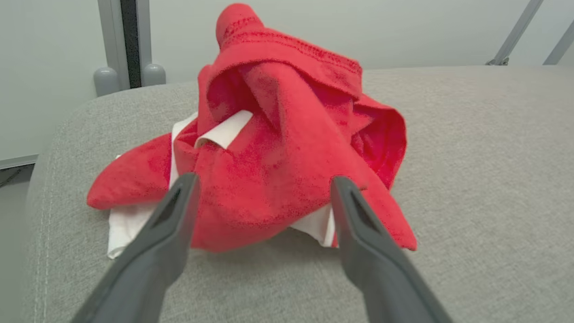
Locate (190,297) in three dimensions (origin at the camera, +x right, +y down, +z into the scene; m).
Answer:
(-0.050, 0.070, 0.167)

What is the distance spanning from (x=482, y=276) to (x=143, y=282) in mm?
206

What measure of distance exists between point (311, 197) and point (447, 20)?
34.96 inches

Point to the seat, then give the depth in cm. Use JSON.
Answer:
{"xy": [515, 230], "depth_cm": 23.8}

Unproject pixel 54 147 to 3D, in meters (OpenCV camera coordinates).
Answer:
(-0.195, -0.011, 0.263)

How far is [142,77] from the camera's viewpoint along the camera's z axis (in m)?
0.581

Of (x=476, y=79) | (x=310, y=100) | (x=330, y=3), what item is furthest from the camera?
(x=330, y=3)

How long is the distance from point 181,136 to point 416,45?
0.824 metres

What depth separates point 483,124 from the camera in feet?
1.150

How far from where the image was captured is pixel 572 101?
1.505 feet

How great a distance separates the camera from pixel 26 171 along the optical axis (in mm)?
631

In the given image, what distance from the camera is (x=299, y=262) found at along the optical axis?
187mm

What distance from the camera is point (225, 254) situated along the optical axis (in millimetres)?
185

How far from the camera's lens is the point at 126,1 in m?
0.496

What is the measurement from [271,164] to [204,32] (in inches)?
20.36

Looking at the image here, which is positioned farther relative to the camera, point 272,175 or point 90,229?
point 90,229

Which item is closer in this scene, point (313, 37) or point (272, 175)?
point (272, 175)

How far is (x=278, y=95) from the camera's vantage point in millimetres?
135
